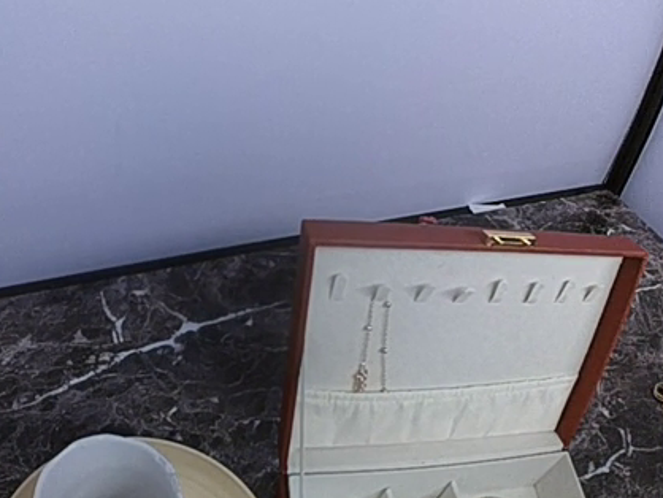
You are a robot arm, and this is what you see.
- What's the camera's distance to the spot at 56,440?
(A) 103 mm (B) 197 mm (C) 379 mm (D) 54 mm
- (C)
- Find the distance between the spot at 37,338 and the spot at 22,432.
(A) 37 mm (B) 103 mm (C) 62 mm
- (B)
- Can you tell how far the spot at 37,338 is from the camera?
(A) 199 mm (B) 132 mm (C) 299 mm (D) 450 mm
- (D)
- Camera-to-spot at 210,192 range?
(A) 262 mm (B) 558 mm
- (B)
